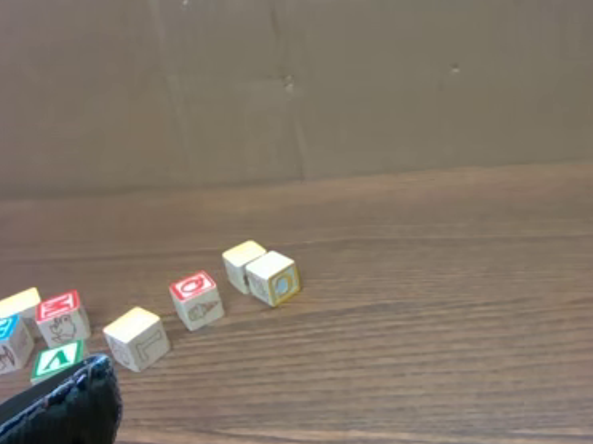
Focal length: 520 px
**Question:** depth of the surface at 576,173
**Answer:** 21.0 in

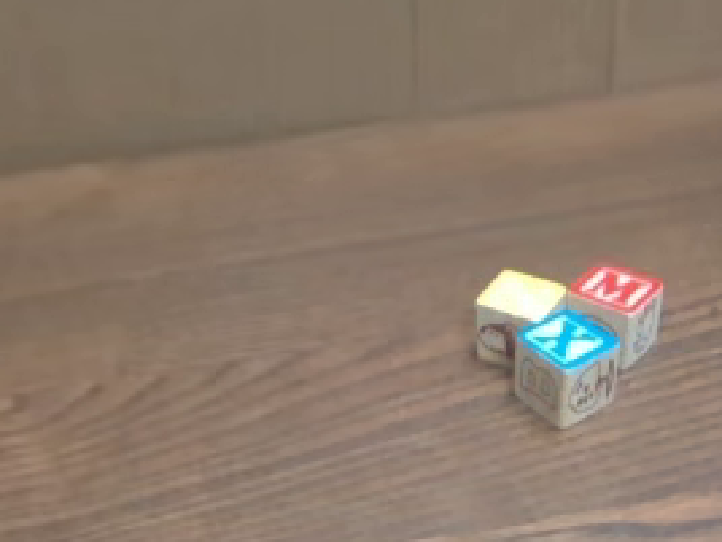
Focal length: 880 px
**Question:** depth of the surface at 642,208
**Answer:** 19.8 in

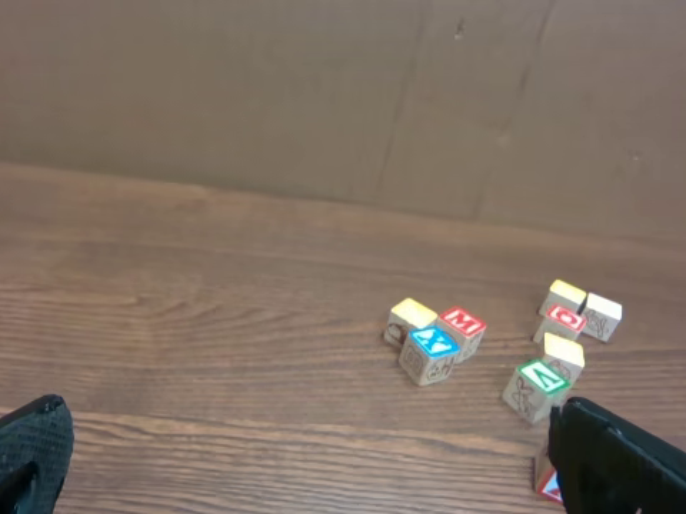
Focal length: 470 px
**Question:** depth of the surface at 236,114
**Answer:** 22.5 in

